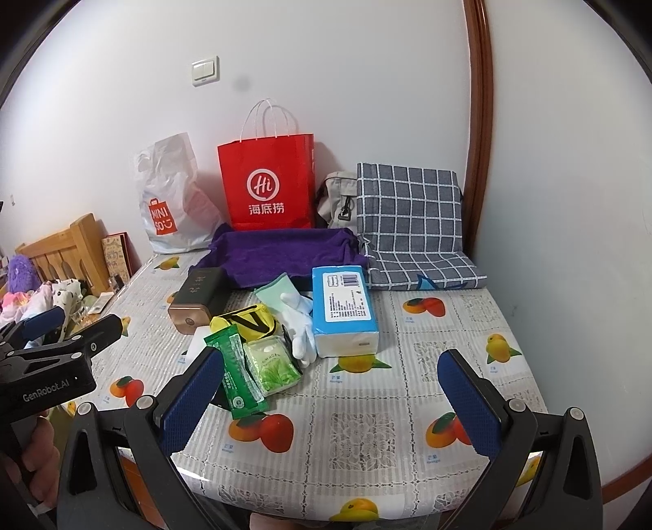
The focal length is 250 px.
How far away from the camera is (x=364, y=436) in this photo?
256 millimetres

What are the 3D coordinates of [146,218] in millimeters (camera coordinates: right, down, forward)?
(-532, -168, 560)

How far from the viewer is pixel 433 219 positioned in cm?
56.6

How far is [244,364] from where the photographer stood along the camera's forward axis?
303 millimetres

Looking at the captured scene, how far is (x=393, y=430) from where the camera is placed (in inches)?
10.24

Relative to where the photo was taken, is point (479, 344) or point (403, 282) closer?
point (479, 344)

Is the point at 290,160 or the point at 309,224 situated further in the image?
the point at 309,224

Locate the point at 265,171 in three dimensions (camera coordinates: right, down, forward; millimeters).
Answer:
(-163, -260, 563)

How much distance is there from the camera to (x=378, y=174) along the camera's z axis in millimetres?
541

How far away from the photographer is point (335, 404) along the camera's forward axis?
11.63 inches

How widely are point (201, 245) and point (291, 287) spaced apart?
1.131 feet

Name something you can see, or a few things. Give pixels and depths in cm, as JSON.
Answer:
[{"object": "red paper bag", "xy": [267, 184], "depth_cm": 58.1}, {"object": "green sachet", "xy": [236, 377], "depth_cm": 29.5}, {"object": "purple towel", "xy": [285, 251], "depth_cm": 60.6}, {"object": "blue tissue pack", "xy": [344, 308], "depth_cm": 36.2}, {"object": "grey bag", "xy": [338, 200], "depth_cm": 62.3}, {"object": "yellow pouch", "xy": [249, 322], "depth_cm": 37.3}]

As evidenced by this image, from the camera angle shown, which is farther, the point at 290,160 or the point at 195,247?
the point at 195,247

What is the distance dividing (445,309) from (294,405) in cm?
31.7

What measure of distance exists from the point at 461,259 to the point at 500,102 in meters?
0.49

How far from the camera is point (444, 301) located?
453 mm

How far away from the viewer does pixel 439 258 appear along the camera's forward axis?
1.843ft

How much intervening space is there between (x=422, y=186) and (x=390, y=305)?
0.32 meters
